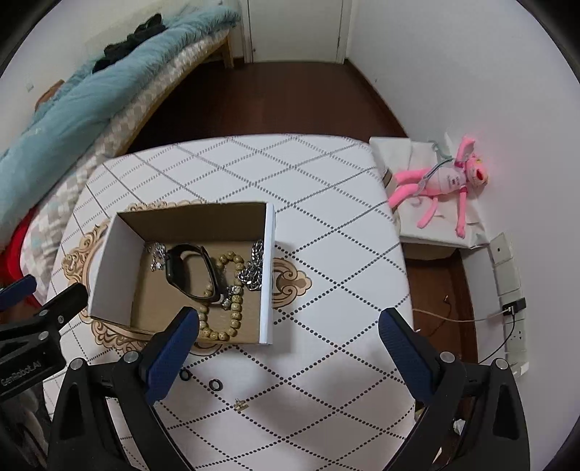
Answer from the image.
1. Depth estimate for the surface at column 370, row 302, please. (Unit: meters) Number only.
0.224
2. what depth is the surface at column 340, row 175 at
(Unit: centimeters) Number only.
30.1
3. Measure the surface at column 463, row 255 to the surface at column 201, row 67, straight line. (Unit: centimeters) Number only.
247.8
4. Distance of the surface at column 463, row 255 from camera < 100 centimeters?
Yes.
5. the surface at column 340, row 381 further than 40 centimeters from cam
No.
